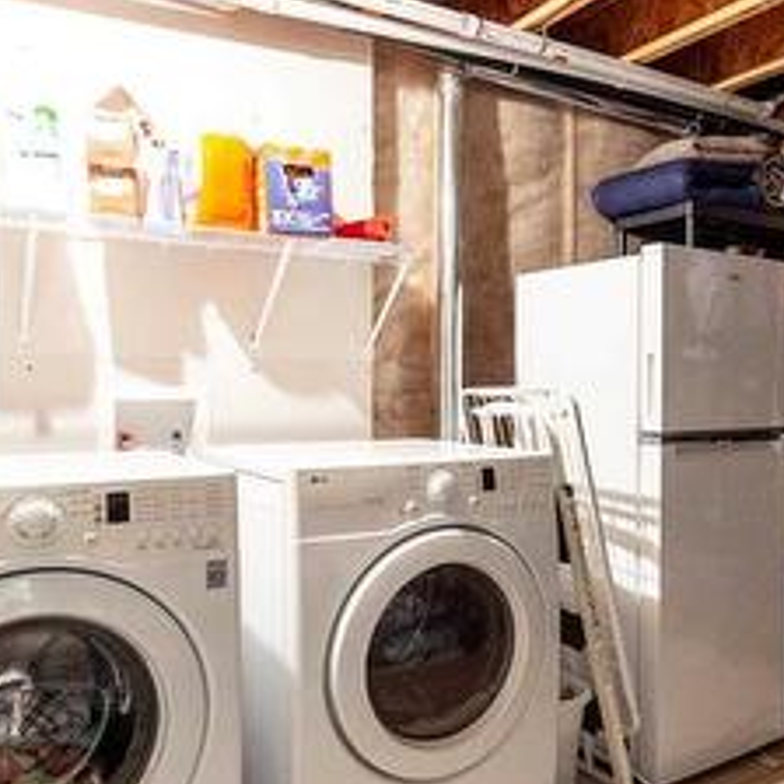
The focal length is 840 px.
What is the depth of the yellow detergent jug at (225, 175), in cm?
235.2
